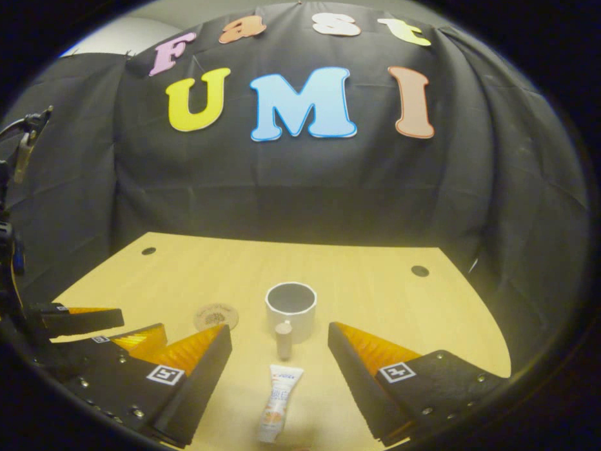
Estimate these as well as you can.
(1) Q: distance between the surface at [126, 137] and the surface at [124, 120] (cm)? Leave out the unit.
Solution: 11.8
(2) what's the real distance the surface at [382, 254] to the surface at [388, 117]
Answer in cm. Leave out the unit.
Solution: 49.3
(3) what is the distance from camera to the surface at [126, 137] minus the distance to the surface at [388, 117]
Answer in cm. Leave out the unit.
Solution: 12.4
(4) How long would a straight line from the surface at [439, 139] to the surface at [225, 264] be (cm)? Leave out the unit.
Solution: 82.0
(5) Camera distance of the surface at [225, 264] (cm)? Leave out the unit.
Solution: 53.1
